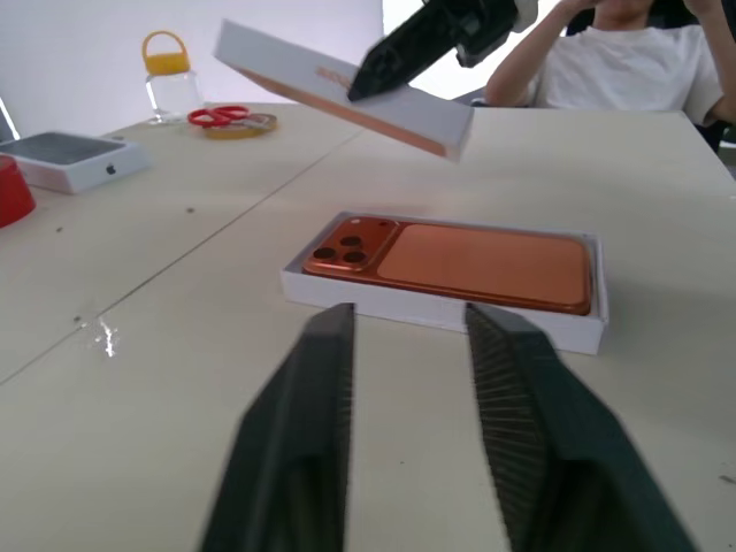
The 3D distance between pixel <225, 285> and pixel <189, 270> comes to 0.038 meters.
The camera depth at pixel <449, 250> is 0.281 meters.
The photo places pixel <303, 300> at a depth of 0.278 meters.
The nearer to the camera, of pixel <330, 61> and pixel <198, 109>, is pixel <330, 61>.
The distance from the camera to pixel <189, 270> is 0.318 meters.
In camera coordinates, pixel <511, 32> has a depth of 0.261 meters.
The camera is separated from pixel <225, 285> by 0.299 meters.
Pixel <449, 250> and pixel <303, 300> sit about 0.095 meters from each other.
